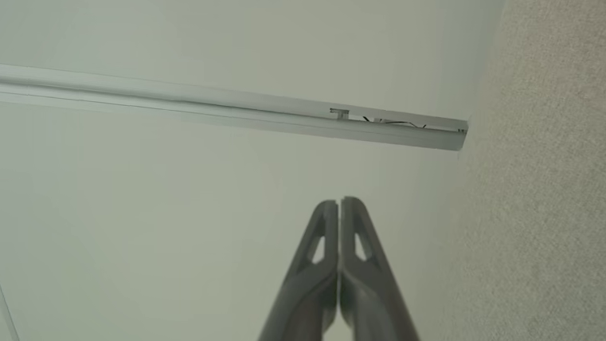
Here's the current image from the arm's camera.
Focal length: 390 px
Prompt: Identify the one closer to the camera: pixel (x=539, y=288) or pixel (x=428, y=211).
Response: Pixel (x=539, y=288).

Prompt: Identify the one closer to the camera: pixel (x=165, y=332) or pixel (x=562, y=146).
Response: Pixel (x=562, y=146).

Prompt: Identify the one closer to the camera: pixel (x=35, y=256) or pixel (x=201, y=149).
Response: Pixel (x=201, y=149).

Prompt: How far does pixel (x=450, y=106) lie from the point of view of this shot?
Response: About 73cm.

